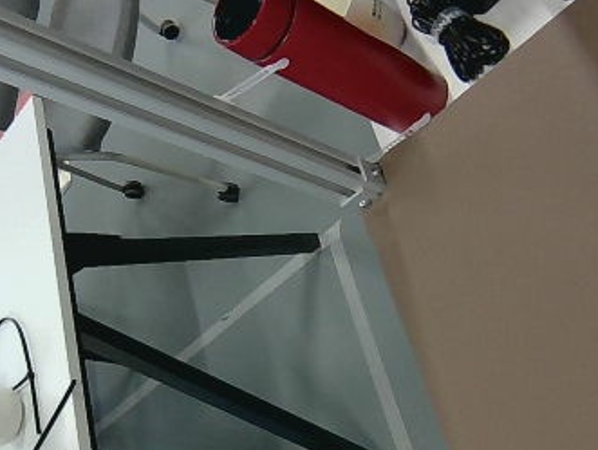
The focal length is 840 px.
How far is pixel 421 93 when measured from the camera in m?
0.752

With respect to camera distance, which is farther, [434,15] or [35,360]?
[35,360]

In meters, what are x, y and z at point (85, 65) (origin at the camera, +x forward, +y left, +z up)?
(0.517, 0.130, 0.097)

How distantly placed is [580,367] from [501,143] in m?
0.183

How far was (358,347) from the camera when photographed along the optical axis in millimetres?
1747

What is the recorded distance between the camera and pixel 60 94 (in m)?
0.519

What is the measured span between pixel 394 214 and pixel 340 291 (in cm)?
113.6

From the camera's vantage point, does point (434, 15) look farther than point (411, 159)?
Yes

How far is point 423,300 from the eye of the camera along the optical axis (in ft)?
2.156

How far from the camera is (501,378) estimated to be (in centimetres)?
58.9

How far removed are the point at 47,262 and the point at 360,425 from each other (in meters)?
0.731

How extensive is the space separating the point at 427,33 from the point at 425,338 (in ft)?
0.990

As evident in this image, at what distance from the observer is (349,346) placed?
1.765m

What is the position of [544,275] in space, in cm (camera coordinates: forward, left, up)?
(59.0, -16.7, -3.5)

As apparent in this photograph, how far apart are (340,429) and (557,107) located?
3.937ft

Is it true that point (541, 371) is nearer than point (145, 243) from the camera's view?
Yes

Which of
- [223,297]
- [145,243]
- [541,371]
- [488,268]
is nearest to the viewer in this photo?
[541,371]

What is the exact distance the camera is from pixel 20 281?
1.352 meters

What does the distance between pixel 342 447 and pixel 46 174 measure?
0.732 meters

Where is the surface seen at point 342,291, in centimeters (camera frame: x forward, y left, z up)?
(183.1, -9.4, -14.5)

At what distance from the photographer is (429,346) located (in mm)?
641

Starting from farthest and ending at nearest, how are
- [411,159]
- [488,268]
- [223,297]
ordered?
[223,297], [411,159], [488,268]

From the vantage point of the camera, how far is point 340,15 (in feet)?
2.522
